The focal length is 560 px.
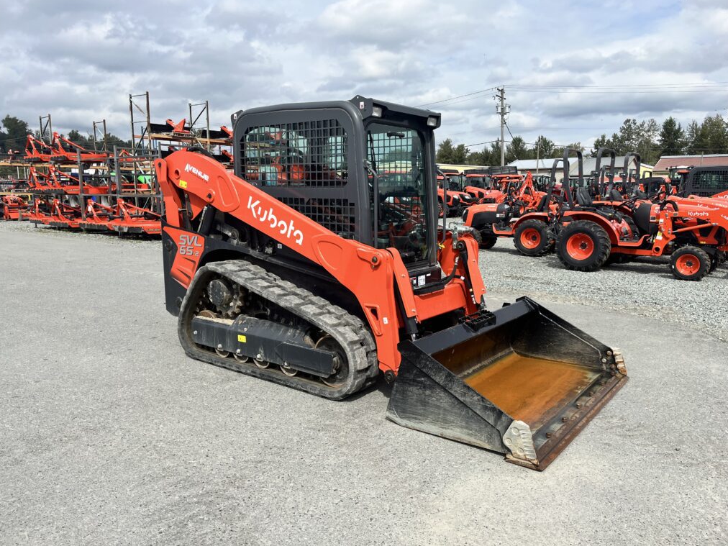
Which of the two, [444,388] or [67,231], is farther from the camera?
[67,231]

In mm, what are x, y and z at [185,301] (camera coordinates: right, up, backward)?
(-1748, -275, -5531)

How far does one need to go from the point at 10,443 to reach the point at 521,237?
11.7 metres

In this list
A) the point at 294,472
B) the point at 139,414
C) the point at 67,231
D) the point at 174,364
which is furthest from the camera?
the point at 67,231

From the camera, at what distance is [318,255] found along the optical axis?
14.9 feet

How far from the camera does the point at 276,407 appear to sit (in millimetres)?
4391

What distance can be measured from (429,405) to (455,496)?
78cm

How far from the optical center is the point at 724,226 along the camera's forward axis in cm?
1025

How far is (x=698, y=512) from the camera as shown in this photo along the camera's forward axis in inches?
117

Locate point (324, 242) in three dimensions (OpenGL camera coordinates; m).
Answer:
(-0.31, 0.24, -4.48)

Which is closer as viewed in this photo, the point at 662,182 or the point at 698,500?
the point at 698,500

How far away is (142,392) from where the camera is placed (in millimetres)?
4724

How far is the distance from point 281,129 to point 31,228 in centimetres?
2254

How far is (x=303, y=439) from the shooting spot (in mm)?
3835

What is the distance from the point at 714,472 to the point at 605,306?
482cm

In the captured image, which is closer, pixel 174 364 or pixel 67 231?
pixel 174 364

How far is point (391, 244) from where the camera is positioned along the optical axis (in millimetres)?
4895

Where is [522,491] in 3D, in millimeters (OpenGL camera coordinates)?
(894, -1233, -3184)

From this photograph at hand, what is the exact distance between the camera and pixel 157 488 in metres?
3.22

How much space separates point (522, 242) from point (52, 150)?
17320mm

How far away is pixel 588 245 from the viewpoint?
36.6 feet

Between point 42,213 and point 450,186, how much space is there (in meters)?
19.3

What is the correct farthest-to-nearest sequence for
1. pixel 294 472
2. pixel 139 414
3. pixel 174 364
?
1. pixel 174 364
2. pixel 139 414
3. pixel 294 472
